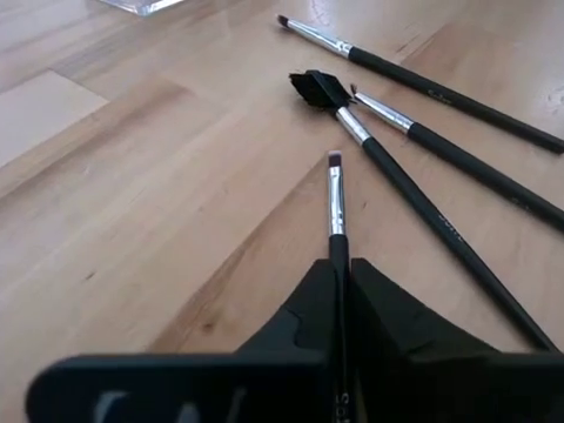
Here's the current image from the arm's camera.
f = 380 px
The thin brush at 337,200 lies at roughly 4.3 in from the camera.
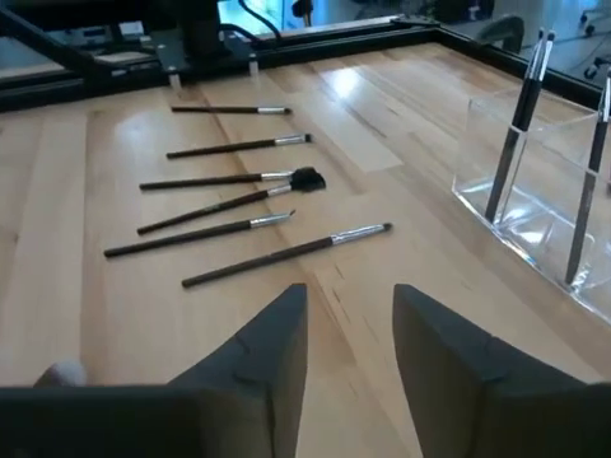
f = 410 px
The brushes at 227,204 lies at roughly 13.0 in from the camera.
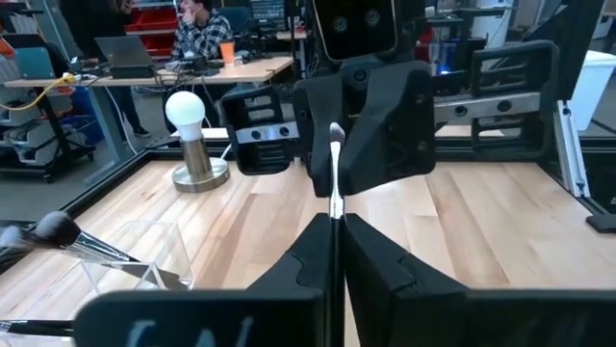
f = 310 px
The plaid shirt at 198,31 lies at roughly 92.9 in from the camera.
